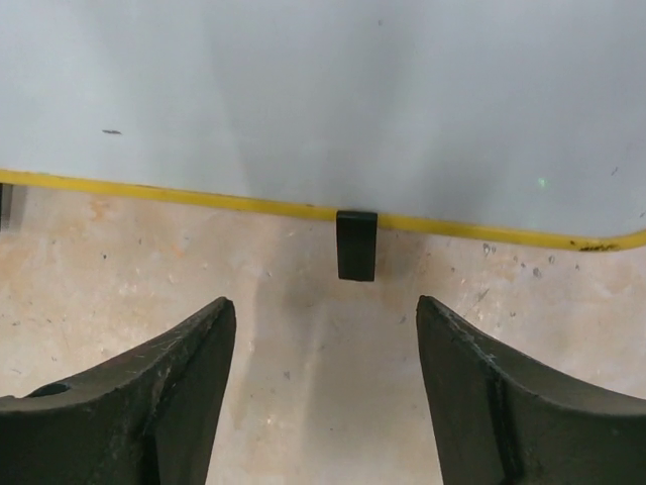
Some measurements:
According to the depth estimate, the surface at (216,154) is 12 centimetres from the camera.
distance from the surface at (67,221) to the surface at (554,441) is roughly 19 centimetres
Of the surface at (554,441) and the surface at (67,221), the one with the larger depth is the surface at (67,221).
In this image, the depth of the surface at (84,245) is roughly 19 centimetres.
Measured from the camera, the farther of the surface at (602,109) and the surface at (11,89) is the surface at (11,89).
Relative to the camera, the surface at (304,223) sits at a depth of 18 centimetres.
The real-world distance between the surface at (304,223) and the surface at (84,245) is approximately 9 centimetres.
